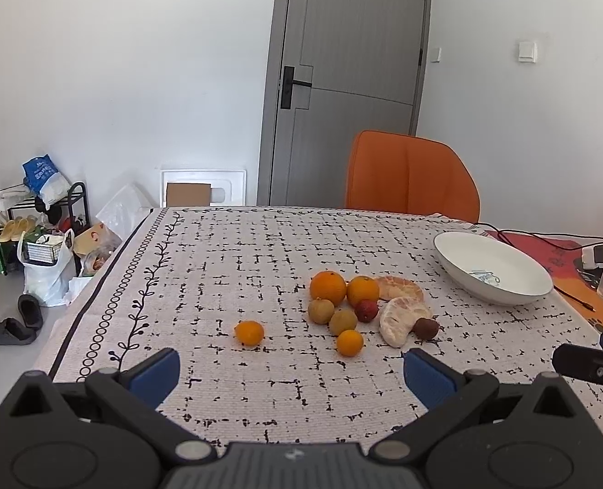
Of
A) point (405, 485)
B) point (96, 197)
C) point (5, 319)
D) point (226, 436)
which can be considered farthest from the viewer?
point (96, 197)

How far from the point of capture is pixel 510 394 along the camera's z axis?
0.076 metres

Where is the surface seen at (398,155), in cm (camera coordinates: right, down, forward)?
(29.2, -27.2, 98.1)

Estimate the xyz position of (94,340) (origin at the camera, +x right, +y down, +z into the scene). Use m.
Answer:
(-0.196, 0.088, 0.270)

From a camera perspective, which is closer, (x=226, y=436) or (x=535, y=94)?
(x=226, y=436)

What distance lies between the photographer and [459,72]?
4.662 ft

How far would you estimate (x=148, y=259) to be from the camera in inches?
16.75

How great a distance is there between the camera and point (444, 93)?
1574mm

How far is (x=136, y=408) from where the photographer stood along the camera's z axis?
6.7 centimetres

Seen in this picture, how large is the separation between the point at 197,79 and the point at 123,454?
6.056 ft

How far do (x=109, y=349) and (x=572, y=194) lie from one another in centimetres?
126.1

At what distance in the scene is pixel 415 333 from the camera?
339 mm

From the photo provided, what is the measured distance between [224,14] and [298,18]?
1.275 feet

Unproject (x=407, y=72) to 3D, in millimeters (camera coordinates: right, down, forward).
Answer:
(617, -1013, 1735)

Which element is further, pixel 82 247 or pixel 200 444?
pixel 82 247

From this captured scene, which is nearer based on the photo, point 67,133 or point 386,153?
point 386,153

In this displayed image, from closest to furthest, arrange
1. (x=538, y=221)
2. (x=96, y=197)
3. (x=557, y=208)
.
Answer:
(x=557, y=208) < (x=538, y=221) < (x=96, y=197)

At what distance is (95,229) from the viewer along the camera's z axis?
1.579 metres

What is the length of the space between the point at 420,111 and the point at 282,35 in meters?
0.893

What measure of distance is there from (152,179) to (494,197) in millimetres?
1708

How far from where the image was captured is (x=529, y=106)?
1009 mm

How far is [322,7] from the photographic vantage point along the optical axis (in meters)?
1.506

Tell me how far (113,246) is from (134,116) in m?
0.711
